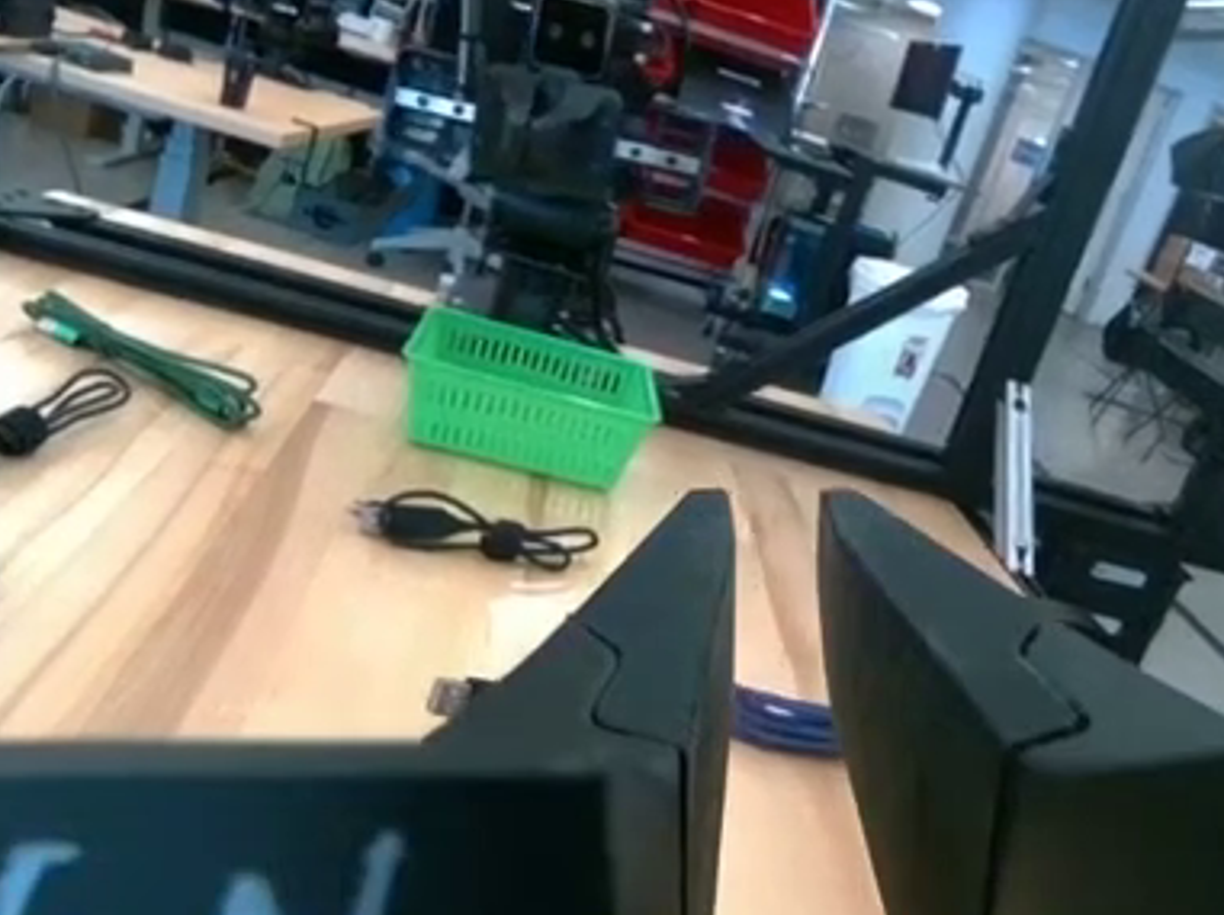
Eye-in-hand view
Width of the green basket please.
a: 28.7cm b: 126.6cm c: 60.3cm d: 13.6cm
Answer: d
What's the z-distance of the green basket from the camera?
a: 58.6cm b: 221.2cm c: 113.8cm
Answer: a
